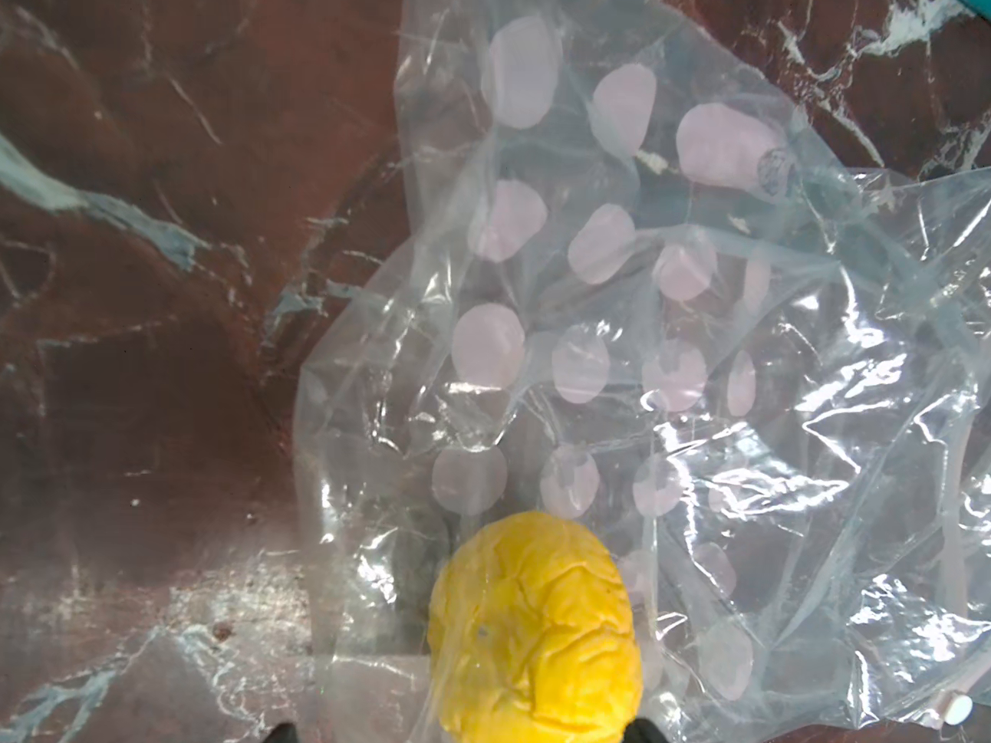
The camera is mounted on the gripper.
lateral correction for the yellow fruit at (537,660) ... Right
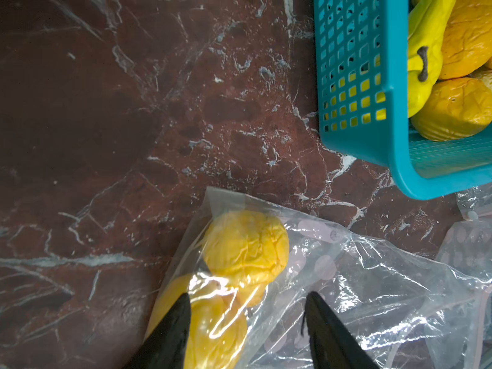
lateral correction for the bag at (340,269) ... Right
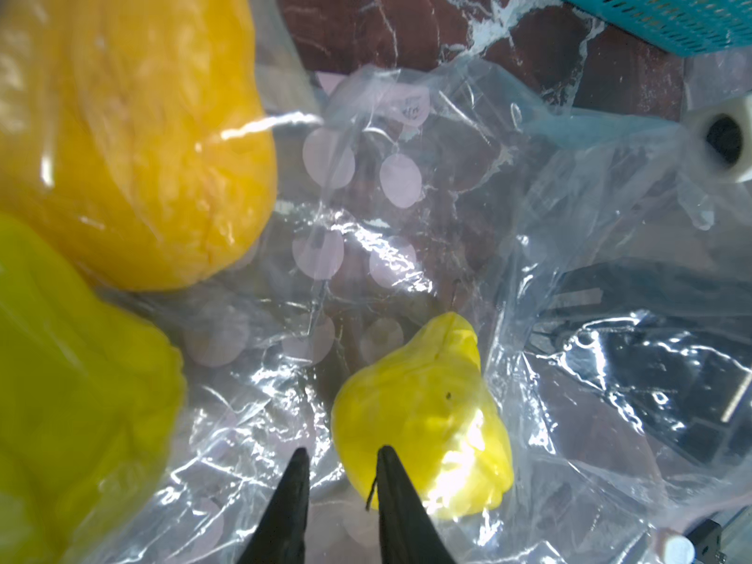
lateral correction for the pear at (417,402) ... Right
